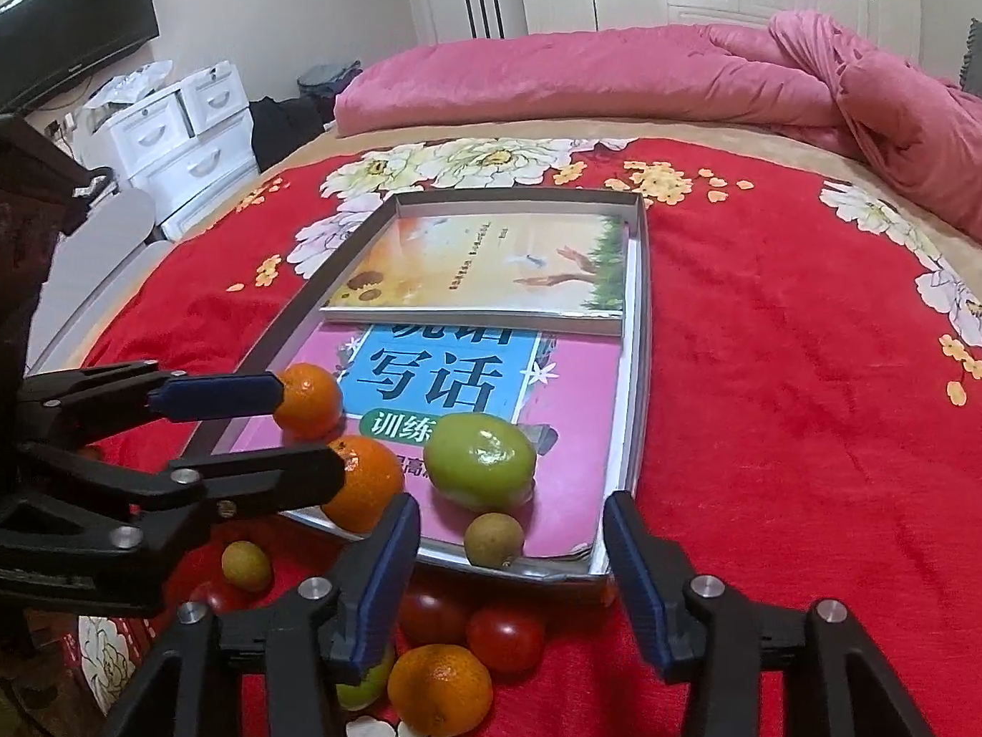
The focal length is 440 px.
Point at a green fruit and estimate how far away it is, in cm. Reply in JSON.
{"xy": [477, 460], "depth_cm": 16.5}
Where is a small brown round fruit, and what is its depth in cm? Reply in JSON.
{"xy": [493, 538], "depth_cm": 15.5}
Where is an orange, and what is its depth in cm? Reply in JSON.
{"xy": [438, 687], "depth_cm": 12.6}
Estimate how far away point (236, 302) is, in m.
0.318
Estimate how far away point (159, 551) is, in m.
0.064
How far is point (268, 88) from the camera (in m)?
1.522
